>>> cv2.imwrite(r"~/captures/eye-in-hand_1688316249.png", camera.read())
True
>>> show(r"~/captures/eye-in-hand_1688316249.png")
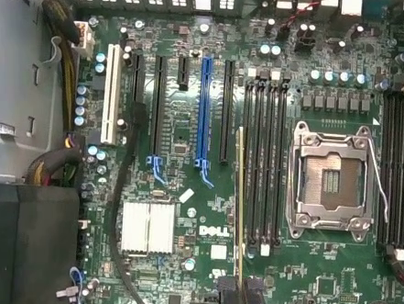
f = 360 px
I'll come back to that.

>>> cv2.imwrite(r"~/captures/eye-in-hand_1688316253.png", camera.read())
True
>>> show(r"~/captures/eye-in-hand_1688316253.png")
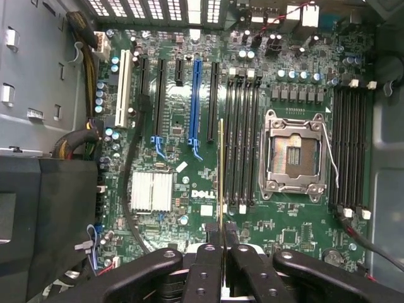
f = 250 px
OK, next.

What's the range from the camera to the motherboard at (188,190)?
28.4cm
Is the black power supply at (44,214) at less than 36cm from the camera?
yes
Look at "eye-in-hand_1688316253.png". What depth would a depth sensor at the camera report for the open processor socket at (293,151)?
28.3cm
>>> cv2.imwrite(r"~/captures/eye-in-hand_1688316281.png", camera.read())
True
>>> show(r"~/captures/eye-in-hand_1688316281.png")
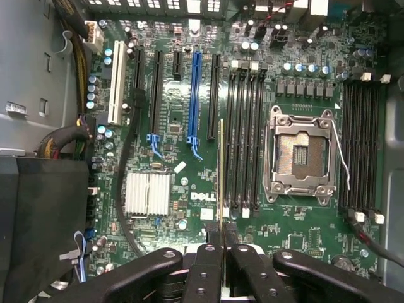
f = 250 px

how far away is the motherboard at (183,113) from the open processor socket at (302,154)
13.4cm
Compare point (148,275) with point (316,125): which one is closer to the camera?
point (148,275)
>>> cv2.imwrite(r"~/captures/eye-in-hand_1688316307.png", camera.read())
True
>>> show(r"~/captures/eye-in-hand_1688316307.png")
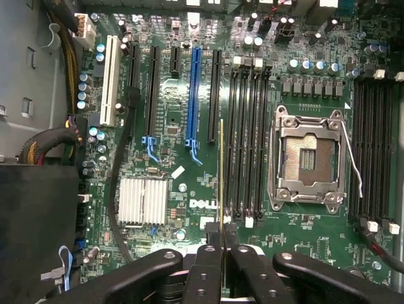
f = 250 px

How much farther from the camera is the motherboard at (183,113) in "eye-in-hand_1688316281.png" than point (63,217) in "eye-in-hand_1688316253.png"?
6.8cm
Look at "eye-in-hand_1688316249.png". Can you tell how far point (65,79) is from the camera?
31.6cm
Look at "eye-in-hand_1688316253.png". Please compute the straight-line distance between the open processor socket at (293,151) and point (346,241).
12.0cm
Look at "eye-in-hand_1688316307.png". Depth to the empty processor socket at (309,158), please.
24.4cm
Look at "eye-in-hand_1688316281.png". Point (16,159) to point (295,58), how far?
26.8cm
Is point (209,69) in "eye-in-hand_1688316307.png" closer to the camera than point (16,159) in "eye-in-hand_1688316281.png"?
no
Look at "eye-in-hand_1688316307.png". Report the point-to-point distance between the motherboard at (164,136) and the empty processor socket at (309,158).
14.4cm
